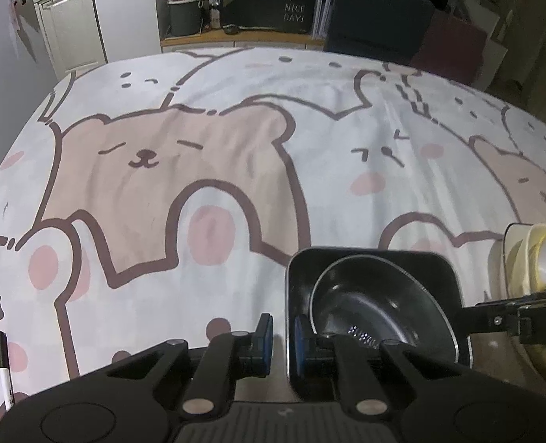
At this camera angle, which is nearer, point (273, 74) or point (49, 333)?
point (49, 333)

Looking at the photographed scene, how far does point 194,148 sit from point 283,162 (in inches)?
4.05

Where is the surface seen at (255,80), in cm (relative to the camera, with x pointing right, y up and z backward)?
(-2.7, 21.6, -41.5)

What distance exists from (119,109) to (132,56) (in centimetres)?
189.0

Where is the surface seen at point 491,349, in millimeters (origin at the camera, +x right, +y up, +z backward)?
(212, -119, -207)

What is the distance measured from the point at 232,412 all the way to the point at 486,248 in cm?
33.7

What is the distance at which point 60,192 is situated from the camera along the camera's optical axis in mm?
277

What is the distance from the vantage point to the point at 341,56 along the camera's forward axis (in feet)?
1.633

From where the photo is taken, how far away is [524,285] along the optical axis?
18.4 centimetres

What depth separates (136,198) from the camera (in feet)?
0.909

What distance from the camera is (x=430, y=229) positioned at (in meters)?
0.281

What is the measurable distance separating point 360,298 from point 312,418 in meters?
0.141

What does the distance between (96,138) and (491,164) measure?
0.578 m

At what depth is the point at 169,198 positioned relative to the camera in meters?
0.279

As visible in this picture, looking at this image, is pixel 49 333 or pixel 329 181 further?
pixel 329 181

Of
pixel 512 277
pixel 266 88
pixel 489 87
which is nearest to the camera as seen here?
pixel 512 277

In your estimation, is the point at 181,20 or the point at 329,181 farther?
the point at 181,20

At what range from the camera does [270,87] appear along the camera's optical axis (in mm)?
404

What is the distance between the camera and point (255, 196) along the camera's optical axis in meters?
0.287

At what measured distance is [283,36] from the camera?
176.2 centimetres

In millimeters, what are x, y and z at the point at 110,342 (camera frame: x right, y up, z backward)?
(-134, -94, -198)

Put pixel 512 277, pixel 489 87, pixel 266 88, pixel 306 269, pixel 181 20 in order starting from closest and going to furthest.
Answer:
pixel 306 269
pixel 512 277
pixel 266 88
pixel 181 20
pixel 489 87

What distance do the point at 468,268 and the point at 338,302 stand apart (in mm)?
184
